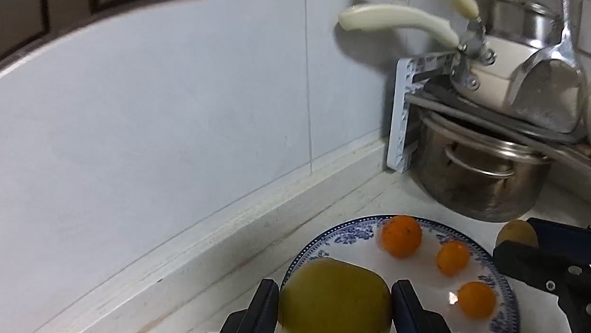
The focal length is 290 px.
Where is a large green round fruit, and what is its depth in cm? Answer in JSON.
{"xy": [334, 315], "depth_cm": 9.4}
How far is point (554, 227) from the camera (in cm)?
12.4
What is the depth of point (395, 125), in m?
0.346
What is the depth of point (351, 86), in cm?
30.6
